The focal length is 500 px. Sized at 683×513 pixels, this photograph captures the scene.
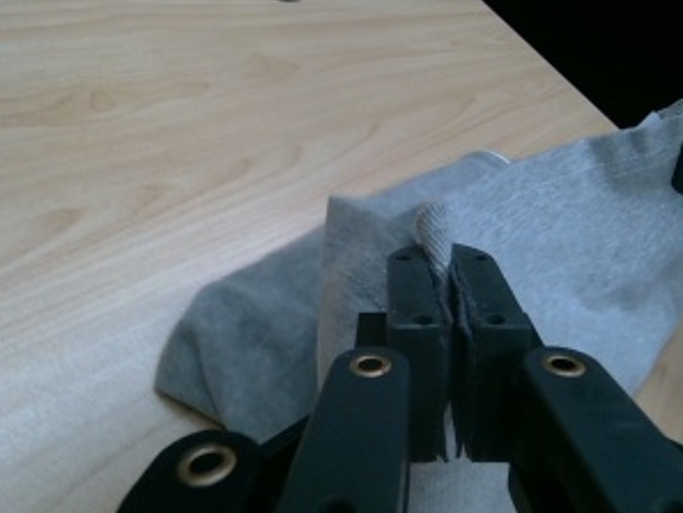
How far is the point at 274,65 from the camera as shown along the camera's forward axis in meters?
0.32

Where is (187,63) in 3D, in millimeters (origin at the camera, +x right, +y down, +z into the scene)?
(-87, -110, 292)

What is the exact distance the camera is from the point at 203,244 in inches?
8.93

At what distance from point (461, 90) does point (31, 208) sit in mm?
305

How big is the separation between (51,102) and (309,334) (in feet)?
0.54

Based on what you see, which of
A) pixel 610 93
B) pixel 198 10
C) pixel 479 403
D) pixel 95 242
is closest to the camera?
pixel 479 403

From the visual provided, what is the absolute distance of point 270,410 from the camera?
18.4cm

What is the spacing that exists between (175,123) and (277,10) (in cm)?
14.9

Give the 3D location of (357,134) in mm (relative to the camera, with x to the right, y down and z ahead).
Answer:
(11, -76, 311)

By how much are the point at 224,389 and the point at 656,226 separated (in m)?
0.18

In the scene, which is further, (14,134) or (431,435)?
(14,134)

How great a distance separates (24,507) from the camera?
0.506 feet

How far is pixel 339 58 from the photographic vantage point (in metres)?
0.35

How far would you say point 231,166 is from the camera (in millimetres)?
259

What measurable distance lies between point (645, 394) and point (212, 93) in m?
0.30

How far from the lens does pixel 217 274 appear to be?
0.723 feet

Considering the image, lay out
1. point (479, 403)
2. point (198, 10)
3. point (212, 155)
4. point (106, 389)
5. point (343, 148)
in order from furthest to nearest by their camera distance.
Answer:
point (198, 10), point (343, 148), point (212, 155), point (106, 389), point (479, 403)

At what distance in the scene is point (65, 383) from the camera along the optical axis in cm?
17.7

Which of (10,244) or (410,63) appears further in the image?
(410,63)

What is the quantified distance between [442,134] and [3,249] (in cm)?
25.9

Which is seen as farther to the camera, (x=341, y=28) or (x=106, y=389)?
(x=341, y=28)

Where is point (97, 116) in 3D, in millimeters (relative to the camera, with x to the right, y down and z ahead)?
(-115, -67, 247)

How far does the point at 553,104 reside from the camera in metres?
0.44
